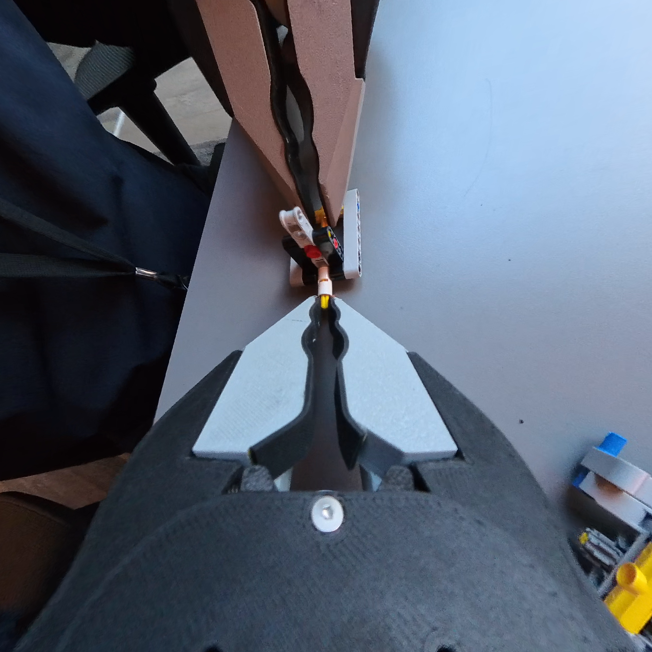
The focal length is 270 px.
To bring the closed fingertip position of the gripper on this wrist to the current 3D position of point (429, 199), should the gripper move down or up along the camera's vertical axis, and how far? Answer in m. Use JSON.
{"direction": "up", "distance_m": 0.054}

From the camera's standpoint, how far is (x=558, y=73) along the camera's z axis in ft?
0.445

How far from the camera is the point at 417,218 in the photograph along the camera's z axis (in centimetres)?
14.7

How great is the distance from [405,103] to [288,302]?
0.139 meters

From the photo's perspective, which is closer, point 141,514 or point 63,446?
point 141,514

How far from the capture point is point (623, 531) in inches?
3.60

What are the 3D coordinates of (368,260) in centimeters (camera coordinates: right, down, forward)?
(2.4, -3.6, 15.3)

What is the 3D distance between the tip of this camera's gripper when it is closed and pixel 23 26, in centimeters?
27.9

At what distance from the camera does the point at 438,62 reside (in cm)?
16.1

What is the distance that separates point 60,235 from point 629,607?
1.003 ft

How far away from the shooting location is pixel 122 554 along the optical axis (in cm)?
4.8

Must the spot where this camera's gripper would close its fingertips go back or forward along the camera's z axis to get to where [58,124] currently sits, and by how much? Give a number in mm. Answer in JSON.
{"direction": "forward", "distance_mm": 36}

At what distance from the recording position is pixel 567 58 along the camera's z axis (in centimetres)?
13.5

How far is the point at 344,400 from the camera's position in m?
0.077

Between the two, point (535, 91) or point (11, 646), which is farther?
point (11, 646)

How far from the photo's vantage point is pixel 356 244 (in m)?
0.147

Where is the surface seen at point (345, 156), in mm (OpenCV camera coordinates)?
(10, -83, 133)

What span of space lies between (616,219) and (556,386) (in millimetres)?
75

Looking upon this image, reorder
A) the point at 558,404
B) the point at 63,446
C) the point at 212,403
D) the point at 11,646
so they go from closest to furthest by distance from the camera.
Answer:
the point at 212,403
the point at 558,404
the point at 11,646
the point at 63,446

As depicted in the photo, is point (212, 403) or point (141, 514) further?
point (212, 403)

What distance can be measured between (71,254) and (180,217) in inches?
4.32

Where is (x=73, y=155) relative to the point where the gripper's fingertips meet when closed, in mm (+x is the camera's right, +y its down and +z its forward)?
(-178, -107, 41)

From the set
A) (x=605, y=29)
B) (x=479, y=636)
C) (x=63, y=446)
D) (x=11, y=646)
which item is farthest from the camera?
(x=63, y=446)

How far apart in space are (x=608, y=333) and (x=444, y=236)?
0.256 ft

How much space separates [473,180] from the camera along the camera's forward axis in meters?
0.141

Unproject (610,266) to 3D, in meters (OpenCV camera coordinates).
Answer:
(0.118, -0.025, 0.113)

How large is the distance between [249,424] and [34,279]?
0.709 feet
